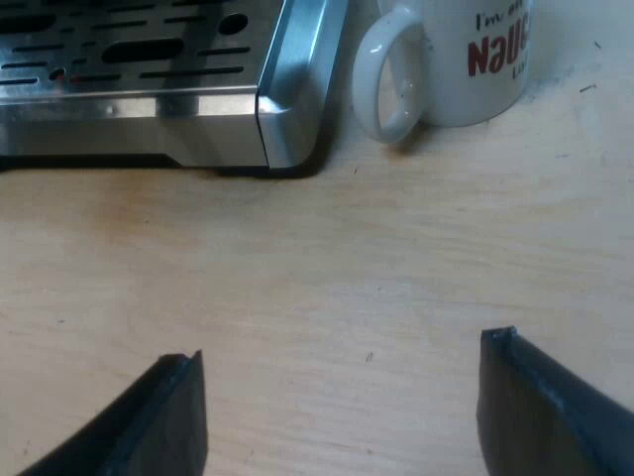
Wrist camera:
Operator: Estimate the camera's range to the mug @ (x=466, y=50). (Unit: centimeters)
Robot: 31.4 centimeters
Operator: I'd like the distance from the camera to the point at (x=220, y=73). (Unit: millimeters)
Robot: 351 millimeters
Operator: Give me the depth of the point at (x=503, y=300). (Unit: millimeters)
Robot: 302 millimeters
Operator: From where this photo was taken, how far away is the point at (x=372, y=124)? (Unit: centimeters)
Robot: 32.6 centimeters
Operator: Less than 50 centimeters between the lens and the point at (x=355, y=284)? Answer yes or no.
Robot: yes
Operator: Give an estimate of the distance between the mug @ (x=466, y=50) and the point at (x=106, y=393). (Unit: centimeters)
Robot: 26.1 centimeters
